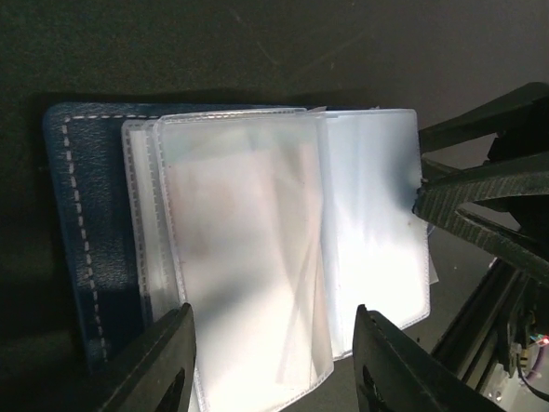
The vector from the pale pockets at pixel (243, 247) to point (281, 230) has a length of 1.6 centimetres.
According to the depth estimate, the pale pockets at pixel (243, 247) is 11.2 centimetres from the camera.
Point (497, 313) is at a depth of 34.6 centimetres.
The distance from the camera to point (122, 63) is 9.1 centimetres.
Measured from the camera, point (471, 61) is 28.0 centimetres away.
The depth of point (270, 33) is 12.7 centimetres.
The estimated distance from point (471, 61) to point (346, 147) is 20.4 centimetres.
